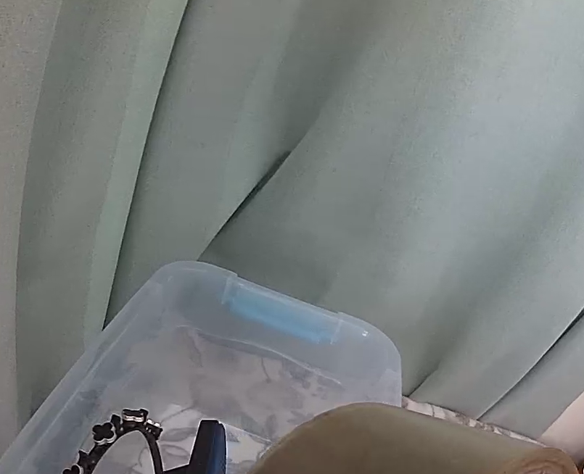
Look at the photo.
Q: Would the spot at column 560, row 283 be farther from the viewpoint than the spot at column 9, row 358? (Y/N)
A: Y
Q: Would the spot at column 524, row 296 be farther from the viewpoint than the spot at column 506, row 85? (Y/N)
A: Y
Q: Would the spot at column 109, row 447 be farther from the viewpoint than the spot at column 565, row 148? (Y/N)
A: N
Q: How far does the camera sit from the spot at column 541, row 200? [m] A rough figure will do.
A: 0.37m
